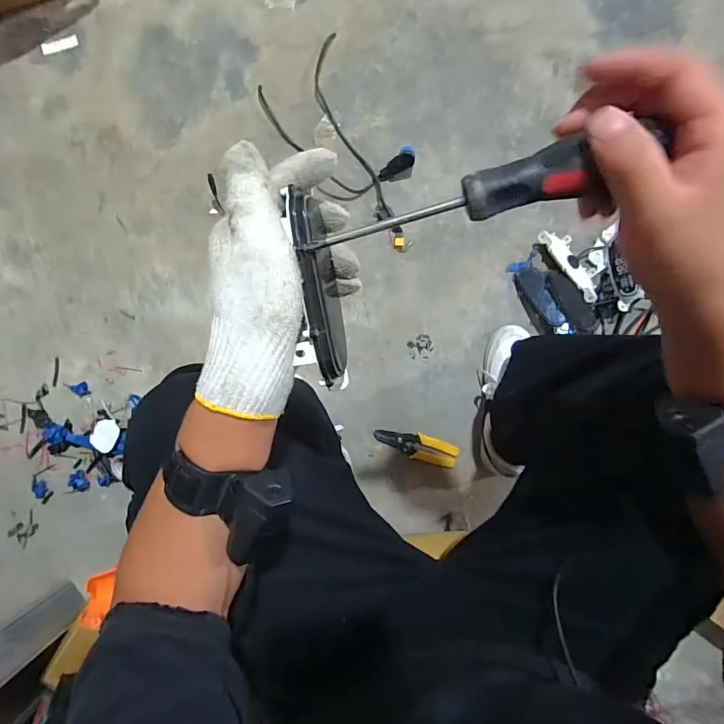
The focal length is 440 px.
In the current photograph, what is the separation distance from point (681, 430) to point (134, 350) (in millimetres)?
870

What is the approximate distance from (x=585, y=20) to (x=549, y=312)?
1.859 feet

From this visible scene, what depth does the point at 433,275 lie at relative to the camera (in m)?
0.846

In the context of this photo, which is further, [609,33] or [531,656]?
[609,33]

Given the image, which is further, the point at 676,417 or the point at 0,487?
the point at 0,487

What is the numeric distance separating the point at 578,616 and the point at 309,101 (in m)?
0.905

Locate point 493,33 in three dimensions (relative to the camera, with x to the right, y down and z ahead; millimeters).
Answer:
(249, -620, 840)

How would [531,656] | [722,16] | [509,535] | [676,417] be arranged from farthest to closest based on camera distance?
[722,16] > [509,535] > [531,656] > [676,417]

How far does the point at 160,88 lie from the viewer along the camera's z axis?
0.848 meters

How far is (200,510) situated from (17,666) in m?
0.692

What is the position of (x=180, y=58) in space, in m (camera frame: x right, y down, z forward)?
(-0.352, -0.587, 0.851)

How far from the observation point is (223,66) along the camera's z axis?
0.849 meters

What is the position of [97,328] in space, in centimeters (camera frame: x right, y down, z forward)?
(-51.5, -6.4, 84.4)

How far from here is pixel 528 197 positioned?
0.246 meters

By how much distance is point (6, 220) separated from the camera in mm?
838

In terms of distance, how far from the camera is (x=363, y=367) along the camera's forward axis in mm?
843

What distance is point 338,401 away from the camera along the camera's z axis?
0.846m

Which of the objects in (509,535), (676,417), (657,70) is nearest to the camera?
(657,70)

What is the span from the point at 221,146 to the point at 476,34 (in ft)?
1.735

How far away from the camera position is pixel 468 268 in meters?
0.847

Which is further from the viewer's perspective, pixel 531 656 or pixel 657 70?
pixel 531 656

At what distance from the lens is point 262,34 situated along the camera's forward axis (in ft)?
2.780

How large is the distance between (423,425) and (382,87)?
25.99 inches
